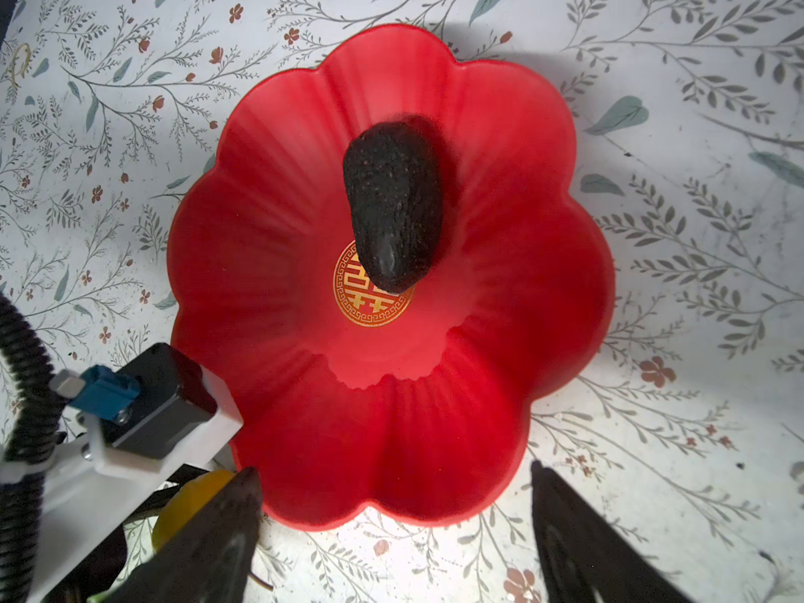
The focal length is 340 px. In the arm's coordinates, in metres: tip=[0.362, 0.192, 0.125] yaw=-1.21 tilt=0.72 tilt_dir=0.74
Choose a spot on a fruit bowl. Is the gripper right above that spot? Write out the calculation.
Fruit bowl: at (383, 388)
Spot straight below the gripper: (447, 431)
Gap right in the image ≈ -0.043 m
Gap up in the image ≈ 0.017 m
Image right, in the arm's axes = (cos(yaw), sin(yaw)) = (cos(-1.21), sin(-1.21)) = (0.353, -0.936)
Image up, in the arm's axes = (-sin(yaw), cos(yaw)) = (0.936, 0.353)
Move = gap right × image right + gap up × image up = -0.043 × (0.353, -0.936) + 0.017 × (0.936, 0.353) = (0.001, 0.046) m
New position = tip + move = (0.362, 0.192) + (0.001, 0.046) = (0.363, 0.238) m
Distance to move = √(0.001² + 0.046²) = 0.046 m
Lined up (within 0.02 m)? 0.046 ≥ 0.02, so no
